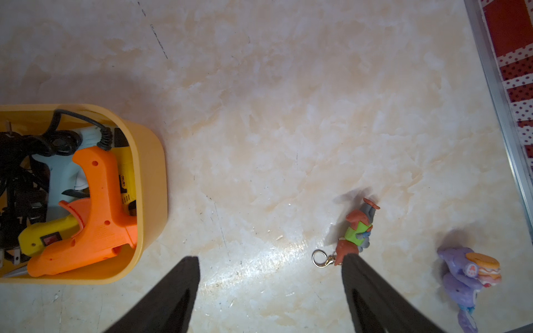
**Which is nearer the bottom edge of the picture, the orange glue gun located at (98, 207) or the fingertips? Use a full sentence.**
The fingertips are nearer the bottom of the picture than the orange glue gun located at (98, 207).

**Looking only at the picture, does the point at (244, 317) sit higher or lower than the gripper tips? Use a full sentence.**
The point at (244, 317) is lower in the picture.

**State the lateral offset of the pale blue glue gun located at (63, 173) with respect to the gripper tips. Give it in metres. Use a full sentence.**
Measured sideways from the fingers, the position of the pale blue glue gun located at (63, 173) is 0.241 metres to the left.

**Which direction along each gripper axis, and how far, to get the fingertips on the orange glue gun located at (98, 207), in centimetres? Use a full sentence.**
The hand-frame displacement from the fingertips to the orange glue gun located at (98, 207) is 17.2 centimetres to the left, 3.3 centimetres down and 8.5 centimetres forward.

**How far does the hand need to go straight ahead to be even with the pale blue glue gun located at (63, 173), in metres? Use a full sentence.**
The remaining forward travel before the fingers are even with the pale blue glue gun located at (63, 173) is 0.126 metres.

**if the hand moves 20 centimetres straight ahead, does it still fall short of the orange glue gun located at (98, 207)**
No.

